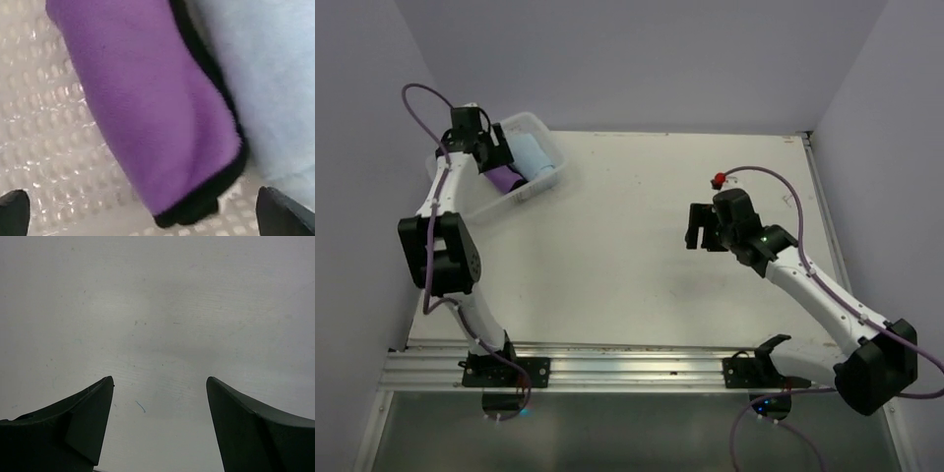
Prompt: How far is the purple towel at [139, 92] from where the picture was taken? Use a full sentence.
Response: The camera is separated from the purple towel at [139, 92] by 0.242 m.

Prompt: what depth is the light blue towel at [283, 31] at
Use a full sentence.
Response: The estimated depth of the light blue towel at [283, 31] from the camera is 0.238 m.

Prompt: Estimate the distance that separates the purple towel at [139, 92] and the light blue towel at [283, 31]. Use a full sentence.
Response: In the real scene, the purple towel at [139, 92] and the light blue towel at [283, 31] are separated by 0.087 m, point to point.

Prompt: Camera distance of the spot at [196, 25]? Use a full sentence.
Response: The camera sees the spot at [196, 25] at a depth of 0.270 m.

Prompt: Is it more than 0.5 m from the camera to the spot at [142, 38]?
Response: nope

Prompt: The spot at [196, 208]: less than 0.2 m from camera?
Response: nope

Prompt: How far back from the lens is the spot at [302, 85]? Use a full sentence.
Response: Along the camera's viewing axis, the spot at [302, 85] is 0.237 m out.

